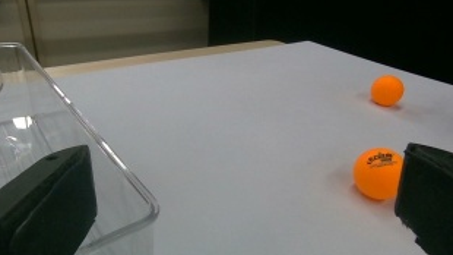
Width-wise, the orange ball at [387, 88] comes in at 4.0 cm.
